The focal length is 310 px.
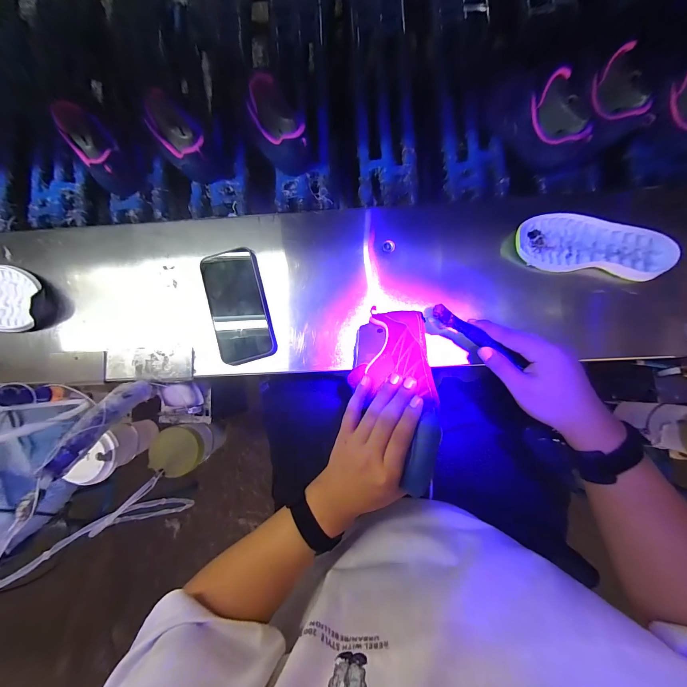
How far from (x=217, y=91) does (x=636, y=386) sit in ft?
2.898

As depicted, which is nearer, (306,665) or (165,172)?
(306,665)

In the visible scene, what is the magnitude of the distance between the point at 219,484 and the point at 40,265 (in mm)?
946

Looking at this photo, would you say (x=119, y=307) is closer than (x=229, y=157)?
Yes

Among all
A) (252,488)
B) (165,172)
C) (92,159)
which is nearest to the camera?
(92,159)

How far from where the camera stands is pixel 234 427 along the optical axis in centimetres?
117.1

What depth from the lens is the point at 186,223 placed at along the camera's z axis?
46.9 centimetres

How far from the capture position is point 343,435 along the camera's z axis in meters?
0.342

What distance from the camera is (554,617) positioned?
0.834 feet

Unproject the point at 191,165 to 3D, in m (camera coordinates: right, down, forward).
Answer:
(-0.233, -0.274, 0.471)

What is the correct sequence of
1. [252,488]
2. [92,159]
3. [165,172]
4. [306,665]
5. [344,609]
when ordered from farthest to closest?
[252,488]
[165,172]
[92,159]
[344,609]
[306,665]

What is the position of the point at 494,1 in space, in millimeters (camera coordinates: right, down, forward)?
(257, -583, 523)

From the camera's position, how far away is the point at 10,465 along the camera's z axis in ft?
1.833

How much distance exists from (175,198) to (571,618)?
72.8 centimetres

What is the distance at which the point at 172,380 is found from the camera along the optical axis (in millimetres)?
454

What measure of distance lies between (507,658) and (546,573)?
12.5cm

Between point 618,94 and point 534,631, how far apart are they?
25.38 inches

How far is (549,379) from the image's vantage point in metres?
0.324

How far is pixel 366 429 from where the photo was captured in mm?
322

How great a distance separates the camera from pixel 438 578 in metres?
0.298

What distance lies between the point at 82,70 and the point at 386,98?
579mm

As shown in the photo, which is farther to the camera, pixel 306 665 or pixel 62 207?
pixel 62 207

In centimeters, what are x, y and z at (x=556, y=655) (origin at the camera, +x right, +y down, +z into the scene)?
(15.5, 22.6, 22.3)
